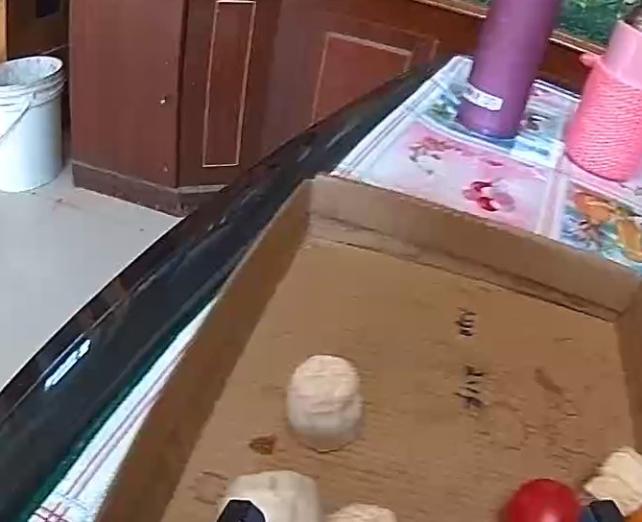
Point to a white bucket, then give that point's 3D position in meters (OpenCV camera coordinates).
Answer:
(20, 122), at (-0.932, -0.450, 1.622)

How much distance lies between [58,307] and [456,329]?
1.284 metres

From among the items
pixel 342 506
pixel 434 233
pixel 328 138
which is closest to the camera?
pixel 342 506

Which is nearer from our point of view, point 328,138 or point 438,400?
point 438,400

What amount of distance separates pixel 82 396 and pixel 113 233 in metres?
1.467

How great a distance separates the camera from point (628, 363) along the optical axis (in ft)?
0.947

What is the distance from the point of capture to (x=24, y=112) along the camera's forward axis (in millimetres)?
1609

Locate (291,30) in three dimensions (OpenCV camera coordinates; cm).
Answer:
(-9.4, -60.6, 146.9)

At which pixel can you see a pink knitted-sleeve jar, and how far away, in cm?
[628, 103], 46.3 cm

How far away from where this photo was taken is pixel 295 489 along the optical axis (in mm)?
174

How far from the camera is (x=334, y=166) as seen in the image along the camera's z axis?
42.1cm

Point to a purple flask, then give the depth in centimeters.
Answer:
(522, 26), 47.8 centimeters

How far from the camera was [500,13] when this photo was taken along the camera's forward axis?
483 millimetres

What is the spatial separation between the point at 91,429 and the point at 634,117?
0.488m

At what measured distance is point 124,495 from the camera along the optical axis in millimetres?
167

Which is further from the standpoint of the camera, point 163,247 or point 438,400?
point 163,247

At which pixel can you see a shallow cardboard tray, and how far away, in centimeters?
[474, 247], 32.7 centimeters

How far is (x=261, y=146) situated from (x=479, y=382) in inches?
59.31

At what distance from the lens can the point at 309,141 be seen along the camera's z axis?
461 mm

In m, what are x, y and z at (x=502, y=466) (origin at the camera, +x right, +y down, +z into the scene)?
(0.074, 0.085, 0.226)

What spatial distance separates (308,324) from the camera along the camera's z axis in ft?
0.934
